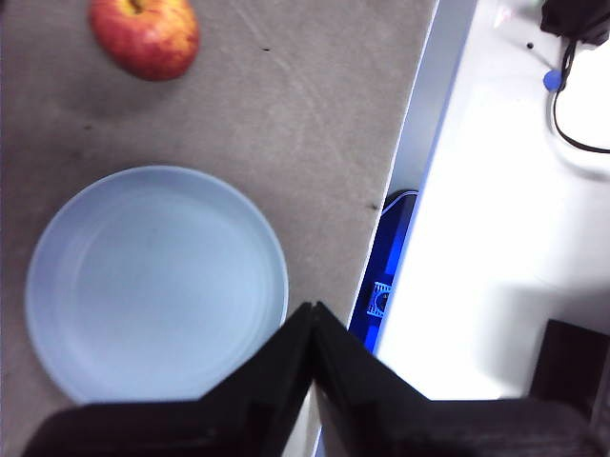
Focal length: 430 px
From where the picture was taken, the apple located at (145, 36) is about 32.1 cm away.
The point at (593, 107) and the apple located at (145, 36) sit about 36.3 cm from each other.
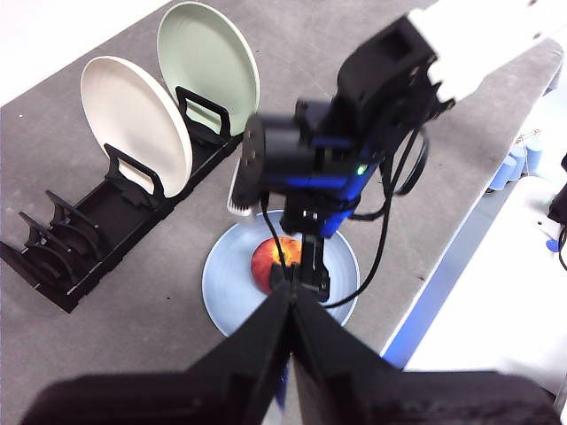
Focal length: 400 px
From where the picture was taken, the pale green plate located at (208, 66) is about 62.1 cm away.
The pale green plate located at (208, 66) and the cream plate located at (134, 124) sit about 14.6 cm from each other.
